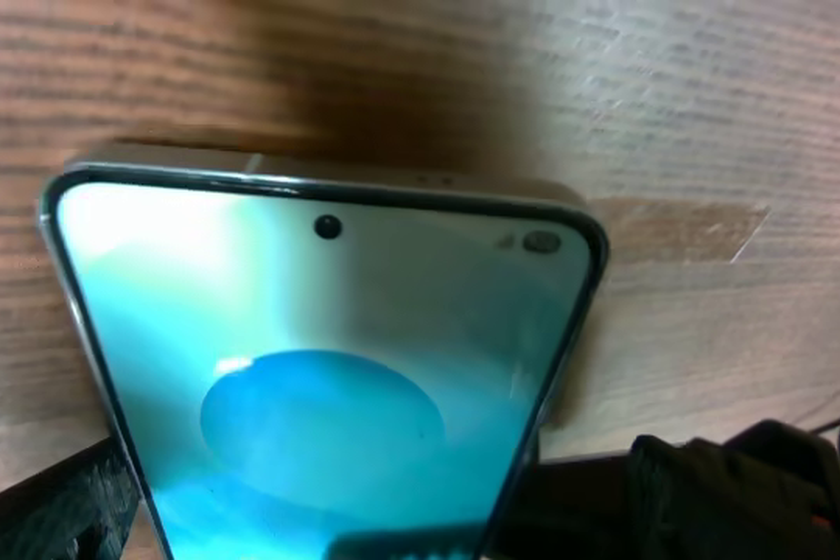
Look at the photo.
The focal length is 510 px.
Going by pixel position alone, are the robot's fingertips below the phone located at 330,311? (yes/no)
yes
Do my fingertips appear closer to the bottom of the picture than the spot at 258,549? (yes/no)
no
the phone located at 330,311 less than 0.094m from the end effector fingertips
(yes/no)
yes
